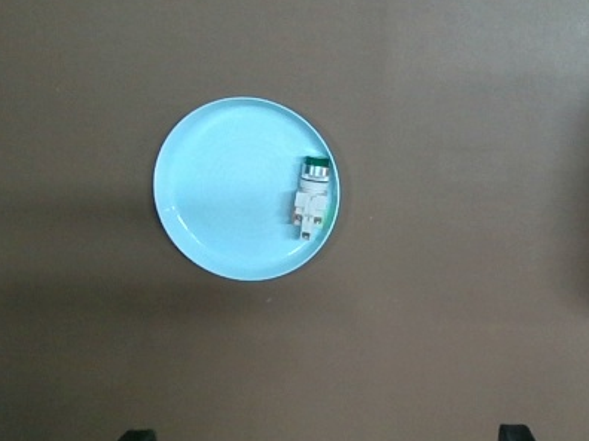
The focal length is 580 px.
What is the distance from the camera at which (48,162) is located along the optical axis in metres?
0.62

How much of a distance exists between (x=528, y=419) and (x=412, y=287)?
0.21 meters

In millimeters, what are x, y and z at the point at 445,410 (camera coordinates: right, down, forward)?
(169, 213, 627)

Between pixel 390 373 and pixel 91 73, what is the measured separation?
0.44 meters

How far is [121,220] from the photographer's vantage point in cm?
62.4

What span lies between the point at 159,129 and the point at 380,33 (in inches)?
9.38

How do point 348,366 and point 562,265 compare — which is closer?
point 562,265

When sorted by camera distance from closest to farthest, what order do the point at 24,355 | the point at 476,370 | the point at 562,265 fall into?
the point at 562,265 → the point at 476,370 → the point at 24,355

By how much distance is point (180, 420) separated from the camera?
2.194 feet

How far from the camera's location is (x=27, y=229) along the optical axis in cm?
63.8

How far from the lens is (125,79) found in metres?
0.59

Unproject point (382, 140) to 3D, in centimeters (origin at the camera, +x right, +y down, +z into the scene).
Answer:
(8.9, -8.0, 57.2)

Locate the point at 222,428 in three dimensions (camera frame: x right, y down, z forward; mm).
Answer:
(-80, 236, 665)

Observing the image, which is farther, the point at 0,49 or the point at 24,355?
the point at 24,355

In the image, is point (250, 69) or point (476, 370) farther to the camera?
point (476, 370)

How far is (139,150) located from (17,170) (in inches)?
5.06

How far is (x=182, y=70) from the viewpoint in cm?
58.2

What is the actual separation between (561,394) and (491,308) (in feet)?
0.43

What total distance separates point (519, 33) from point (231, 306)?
1.329 ft

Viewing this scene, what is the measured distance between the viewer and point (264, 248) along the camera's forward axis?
1.993 ft

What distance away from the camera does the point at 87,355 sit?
0.66 m

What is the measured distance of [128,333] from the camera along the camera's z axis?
0.65 m

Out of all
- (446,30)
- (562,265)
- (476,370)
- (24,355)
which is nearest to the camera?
(446,30)
